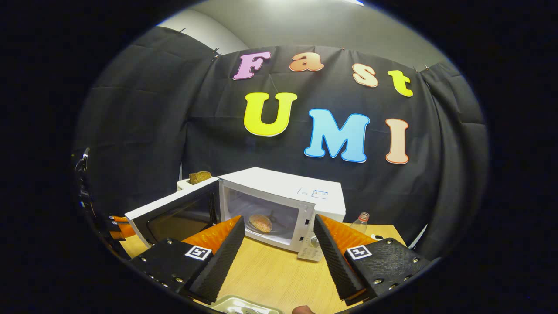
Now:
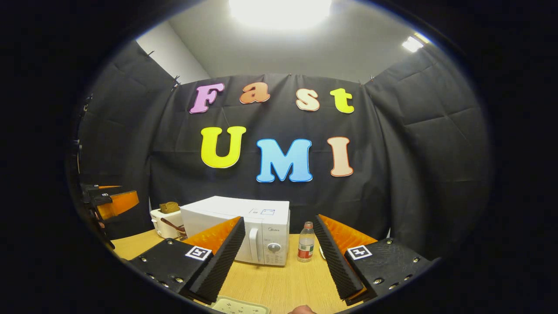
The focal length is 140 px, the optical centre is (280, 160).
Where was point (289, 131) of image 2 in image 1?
[346, 104]
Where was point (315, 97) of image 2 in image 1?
[373, 74]
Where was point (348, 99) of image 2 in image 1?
[406, 82]
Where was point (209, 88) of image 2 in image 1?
[253, 56]
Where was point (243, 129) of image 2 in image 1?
[294, 96]
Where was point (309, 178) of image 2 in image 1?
[363, 159]
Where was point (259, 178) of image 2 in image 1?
[307, 151]
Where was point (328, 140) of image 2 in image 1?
[387, 121]
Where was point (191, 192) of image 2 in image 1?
[228, 161]
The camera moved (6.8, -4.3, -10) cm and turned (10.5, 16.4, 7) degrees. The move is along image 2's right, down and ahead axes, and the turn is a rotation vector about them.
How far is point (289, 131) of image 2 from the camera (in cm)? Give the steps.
Same point in image 1: (346, 104)
Lens distortion: too large to triangulate
Estimated depth ~ 95.4 cm
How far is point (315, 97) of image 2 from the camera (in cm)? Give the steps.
Same point in image 1: (373, 74)
Lens distortion: too large to triangulate
Estimated depth ~ 101.2 cm
